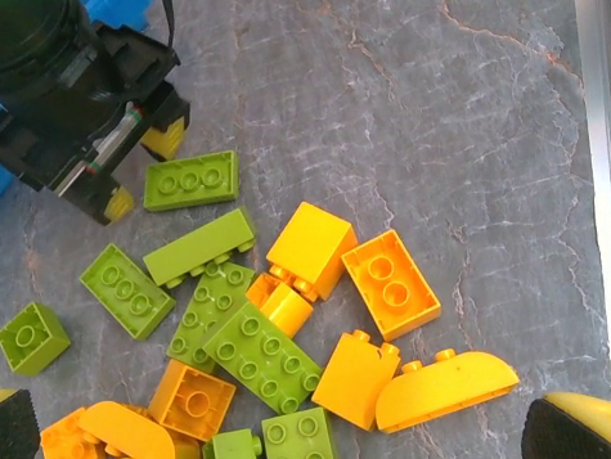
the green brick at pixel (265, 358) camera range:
249 mm
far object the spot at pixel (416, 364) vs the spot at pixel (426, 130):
the spot at pixel (426, 130)
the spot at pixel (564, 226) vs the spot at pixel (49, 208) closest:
the spot at pixel (564, 226)
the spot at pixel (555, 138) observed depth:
295 mm
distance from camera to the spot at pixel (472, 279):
273 mm
